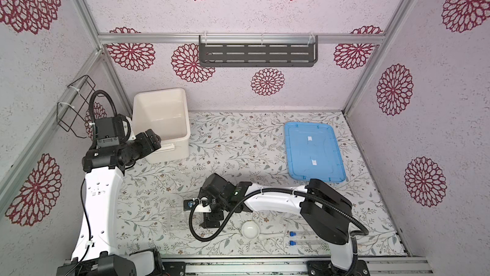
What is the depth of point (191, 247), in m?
0.814
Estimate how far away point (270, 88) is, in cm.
118.1
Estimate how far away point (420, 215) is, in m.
0.812
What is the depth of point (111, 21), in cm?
91.0
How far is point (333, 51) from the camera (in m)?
1.020
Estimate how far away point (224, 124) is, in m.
1.183
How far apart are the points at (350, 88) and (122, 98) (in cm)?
117.0
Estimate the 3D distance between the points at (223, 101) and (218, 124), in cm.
14.2
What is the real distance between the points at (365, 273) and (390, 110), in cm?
63.9
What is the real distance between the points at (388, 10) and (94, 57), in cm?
117.9
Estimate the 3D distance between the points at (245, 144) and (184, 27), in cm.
57.8
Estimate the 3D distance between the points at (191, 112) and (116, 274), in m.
0.933
